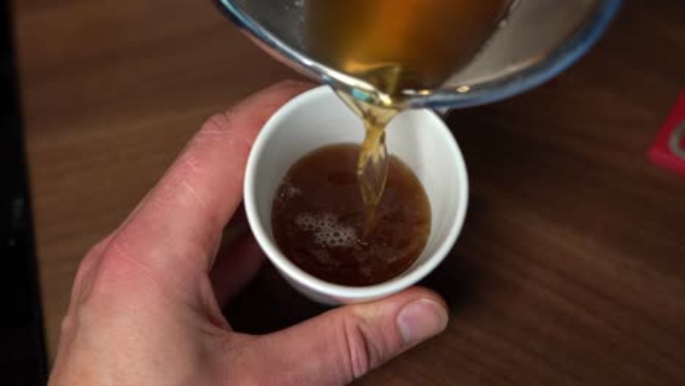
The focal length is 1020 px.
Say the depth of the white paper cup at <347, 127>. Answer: Somewhere near 38 centimeters.
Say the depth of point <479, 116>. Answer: Somewhere near 44 centimeters.
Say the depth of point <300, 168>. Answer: Somewhere near 39 centimeters.
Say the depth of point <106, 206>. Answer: Somewhere near 41 centimeters.
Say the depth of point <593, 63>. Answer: Somewhere near 45 centimeters.
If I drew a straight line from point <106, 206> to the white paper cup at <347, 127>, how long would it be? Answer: Roughly 11 centimeters in a straight line.
